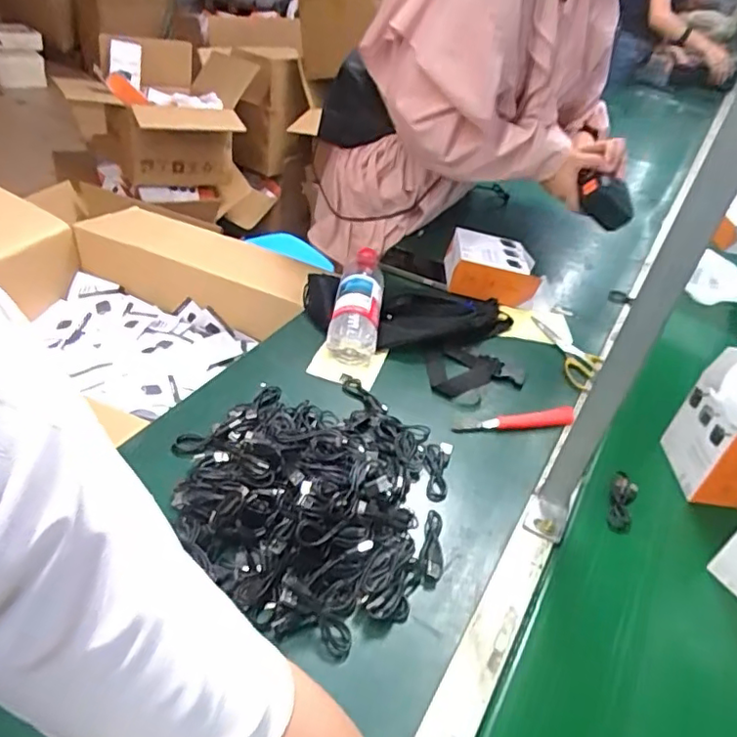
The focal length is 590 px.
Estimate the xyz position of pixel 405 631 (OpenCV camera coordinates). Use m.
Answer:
(0.032, 0.228, 0.512)

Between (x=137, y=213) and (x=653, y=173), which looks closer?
(x=137, y=213)

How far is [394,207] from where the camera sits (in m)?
1.049

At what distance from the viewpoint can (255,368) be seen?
0.767 m

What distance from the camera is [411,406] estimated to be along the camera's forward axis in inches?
29.36

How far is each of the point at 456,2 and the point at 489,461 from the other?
1.957 ft

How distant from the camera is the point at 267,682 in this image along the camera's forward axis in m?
0.234

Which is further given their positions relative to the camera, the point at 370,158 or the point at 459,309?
the point at 370,158

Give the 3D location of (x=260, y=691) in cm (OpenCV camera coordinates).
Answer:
(-4.2, 12.5, 22.9)

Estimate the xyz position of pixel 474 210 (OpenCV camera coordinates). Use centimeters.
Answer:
(23.7, -35.2, 132.3)

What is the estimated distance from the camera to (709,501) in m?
0.679

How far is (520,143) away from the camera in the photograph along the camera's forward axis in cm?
90.8

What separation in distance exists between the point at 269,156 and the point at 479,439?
190.3 cm

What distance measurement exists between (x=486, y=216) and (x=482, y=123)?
50.7 centimetres

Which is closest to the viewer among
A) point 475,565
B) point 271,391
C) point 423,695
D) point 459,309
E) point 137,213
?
point 423,695

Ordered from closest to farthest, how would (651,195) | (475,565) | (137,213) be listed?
(475,565)
(137,213)
(651,195)

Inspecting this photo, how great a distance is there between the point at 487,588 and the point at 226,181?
1.920 meters

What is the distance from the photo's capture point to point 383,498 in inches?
21.86

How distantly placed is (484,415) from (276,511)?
0.315 metres

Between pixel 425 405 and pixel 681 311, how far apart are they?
23.87 inches

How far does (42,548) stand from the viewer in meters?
0.158

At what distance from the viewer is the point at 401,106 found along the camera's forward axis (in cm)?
84.4

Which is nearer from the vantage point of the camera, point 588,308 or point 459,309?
point 459,309
